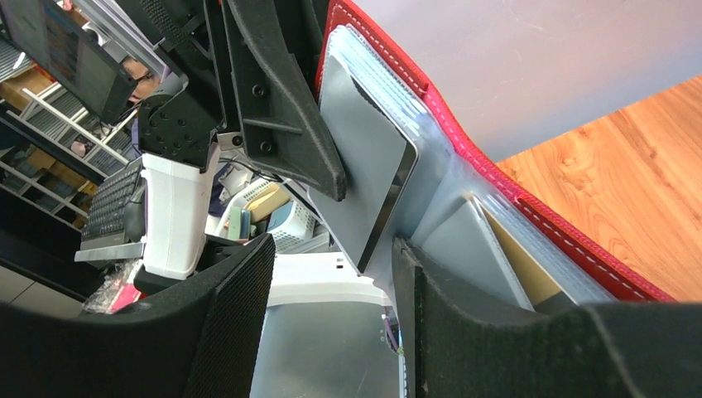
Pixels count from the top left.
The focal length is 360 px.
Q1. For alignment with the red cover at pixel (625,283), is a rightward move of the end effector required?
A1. yes

